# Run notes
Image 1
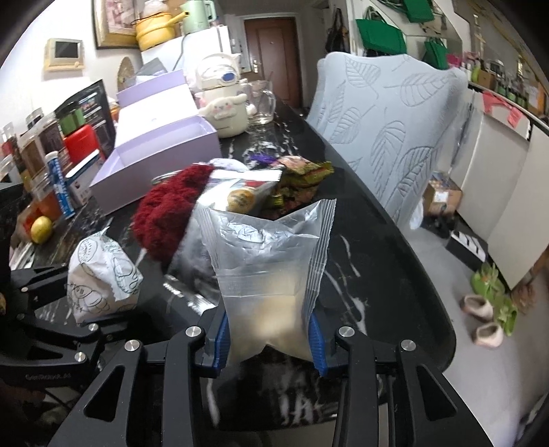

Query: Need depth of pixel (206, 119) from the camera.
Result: From where the picture was taken, pixel (206, 119) is about 366mm away.
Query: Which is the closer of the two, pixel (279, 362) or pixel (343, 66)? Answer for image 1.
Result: Between pixel (279, 362) and pixel (343, 66), the one closer to the camera is pixel (279, 362).
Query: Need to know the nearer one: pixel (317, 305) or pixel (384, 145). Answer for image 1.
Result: Depth-wise, of pixel (317, 305) and pixel (384, 145), the nearer is pixel (317, 305).
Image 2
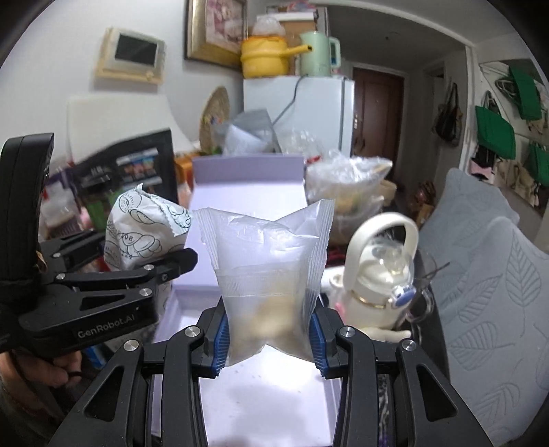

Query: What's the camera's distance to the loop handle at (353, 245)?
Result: The z-distance from the camera to the loop handle at (353, 245) is 190mm.
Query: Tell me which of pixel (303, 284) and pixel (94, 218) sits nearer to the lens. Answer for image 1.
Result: Comparing how far pixel (303, 284) and pixel (94, 218) are from the camera, the nearer is pixel (303, 284).
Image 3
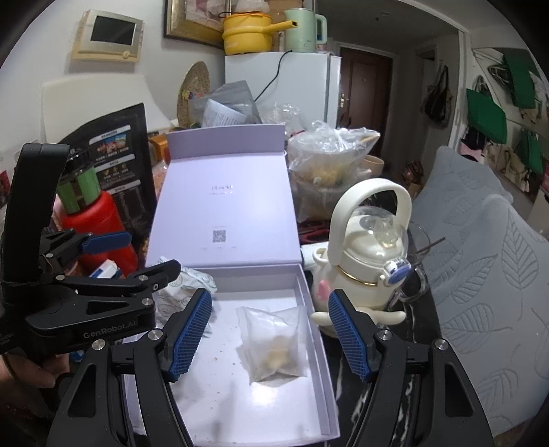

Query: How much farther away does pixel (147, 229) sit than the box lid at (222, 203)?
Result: The difference in camera distance, pixel (147, 229) minus the box lid at (222, 203), is 54mm.
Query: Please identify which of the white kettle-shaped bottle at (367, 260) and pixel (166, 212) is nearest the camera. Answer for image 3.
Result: Checking the white kettle-shaped bottle at (367, 260) against pixel (166, 212), the one with less depth is the white kettle-shaped bottle at (367, 260).
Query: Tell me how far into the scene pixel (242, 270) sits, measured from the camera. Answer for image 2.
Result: Pixel (242, 270) has a depth from the camera of 91mm.
